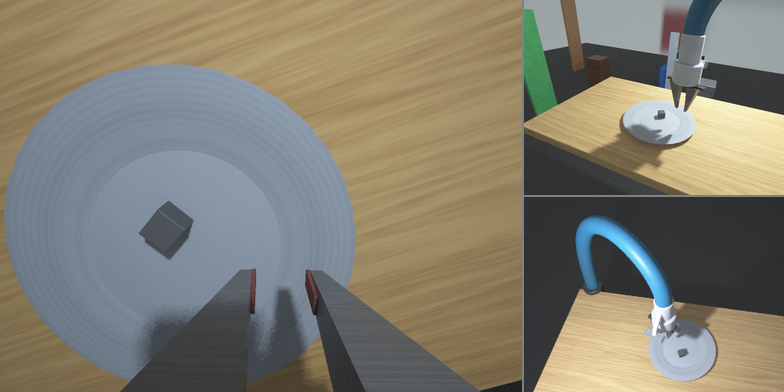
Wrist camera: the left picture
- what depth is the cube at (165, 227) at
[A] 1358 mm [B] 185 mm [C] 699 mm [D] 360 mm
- [B] 185 mm
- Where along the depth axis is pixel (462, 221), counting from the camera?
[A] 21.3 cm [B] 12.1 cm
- [A] 21.3 cm
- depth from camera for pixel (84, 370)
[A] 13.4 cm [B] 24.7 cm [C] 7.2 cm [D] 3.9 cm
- [B] 24.7 cm
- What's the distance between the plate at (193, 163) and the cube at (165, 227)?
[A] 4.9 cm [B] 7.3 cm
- [A] 4.9 cm
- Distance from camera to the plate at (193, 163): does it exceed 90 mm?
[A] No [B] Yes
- [B] Yes
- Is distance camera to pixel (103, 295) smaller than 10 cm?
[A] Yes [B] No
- [B] No
